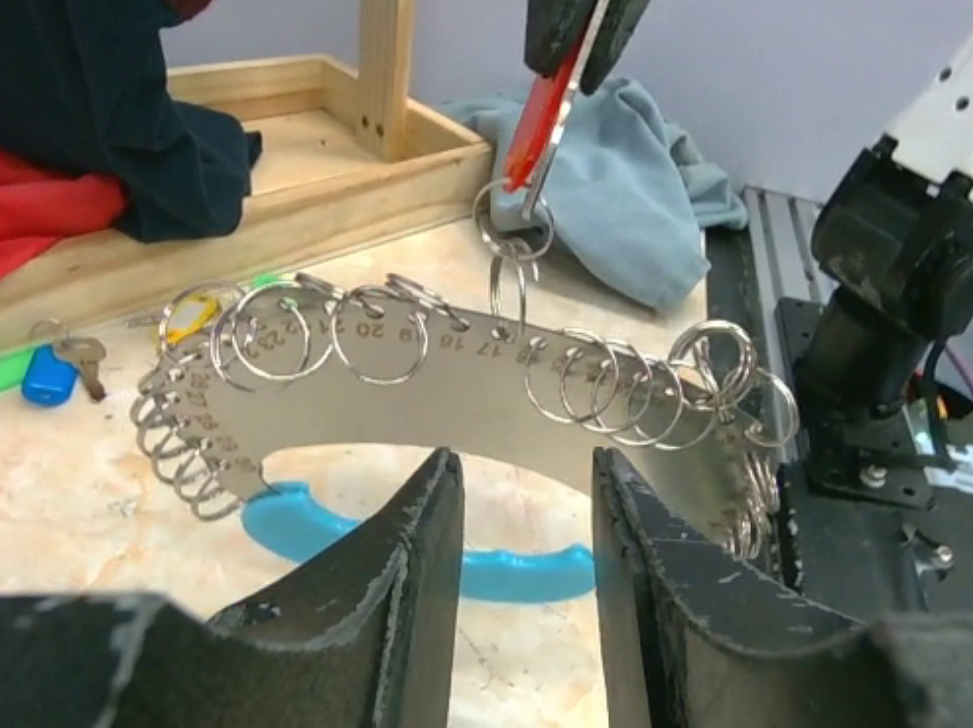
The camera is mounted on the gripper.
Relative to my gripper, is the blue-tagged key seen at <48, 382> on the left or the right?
left
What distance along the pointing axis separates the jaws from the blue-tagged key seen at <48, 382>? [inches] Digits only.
6.2
